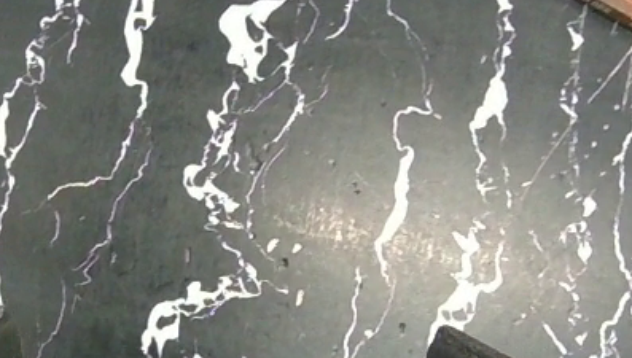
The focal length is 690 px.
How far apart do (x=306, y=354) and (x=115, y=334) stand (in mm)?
93

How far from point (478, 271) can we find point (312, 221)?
0.273 feet

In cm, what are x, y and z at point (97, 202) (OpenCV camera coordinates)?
(-10.7, 1.2, 32.7)

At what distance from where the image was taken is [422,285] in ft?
1.107

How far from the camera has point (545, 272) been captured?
34.4 cm

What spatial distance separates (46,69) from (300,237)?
15.1cm

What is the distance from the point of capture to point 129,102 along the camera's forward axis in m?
0.337

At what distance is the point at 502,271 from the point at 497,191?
1.52 inches

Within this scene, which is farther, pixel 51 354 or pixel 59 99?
pixel 59 99

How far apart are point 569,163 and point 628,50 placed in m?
0.065

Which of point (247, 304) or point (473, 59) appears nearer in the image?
point (247, 304)

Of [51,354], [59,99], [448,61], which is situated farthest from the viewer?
[448,61]

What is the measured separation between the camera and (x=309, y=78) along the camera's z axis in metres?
0.348

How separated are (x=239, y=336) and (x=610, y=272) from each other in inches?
7.16

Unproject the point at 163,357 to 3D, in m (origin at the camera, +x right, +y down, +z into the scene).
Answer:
(-0.073, 0.086, 0.318)

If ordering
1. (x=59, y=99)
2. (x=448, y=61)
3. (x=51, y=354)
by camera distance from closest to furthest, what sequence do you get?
(x=51, y=354) → (x=59, y=99) → (x=448, y=61)

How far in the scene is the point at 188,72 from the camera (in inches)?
13.47

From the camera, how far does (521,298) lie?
0.341 m

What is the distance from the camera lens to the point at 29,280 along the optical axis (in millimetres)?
317

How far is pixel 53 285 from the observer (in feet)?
1.044

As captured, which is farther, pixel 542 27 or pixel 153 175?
pixel 542 27

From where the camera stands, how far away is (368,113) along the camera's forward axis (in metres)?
0.348

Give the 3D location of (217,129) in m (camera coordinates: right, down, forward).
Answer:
(-0.049, -0.024, 0.339)
